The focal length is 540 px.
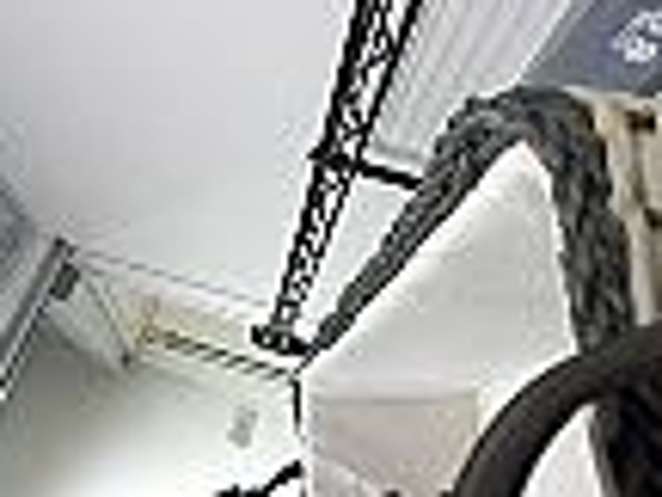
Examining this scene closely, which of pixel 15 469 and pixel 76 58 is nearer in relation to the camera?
pixel 76 58

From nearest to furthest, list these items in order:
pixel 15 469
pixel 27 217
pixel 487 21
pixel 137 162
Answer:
pixel 487 21, pixel 137 162, pixel 27 217, pixel 15 469

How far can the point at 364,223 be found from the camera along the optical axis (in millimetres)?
1120

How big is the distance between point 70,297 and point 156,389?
1.10 m

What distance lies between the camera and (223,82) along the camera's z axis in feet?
2.87

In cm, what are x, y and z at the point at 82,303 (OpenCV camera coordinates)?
(-92.8, 20.7, 200.3)

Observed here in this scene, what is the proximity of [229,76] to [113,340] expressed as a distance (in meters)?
1.96

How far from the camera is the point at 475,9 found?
652 mm

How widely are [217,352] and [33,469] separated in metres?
1.01

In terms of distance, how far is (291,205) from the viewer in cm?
114.4

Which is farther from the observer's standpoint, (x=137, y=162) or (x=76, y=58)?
(x=137, y=162)

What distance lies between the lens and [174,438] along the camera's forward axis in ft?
8.90

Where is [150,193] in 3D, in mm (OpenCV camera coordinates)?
(-419, -128, 1248)

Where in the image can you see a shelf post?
[334, 168]

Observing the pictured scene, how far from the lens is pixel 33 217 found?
1.55 metres

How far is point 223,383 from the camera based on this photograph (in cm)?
283.2

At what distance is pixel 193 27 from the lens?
788 millimetres

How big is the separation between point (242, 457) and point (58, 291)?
1.43 m
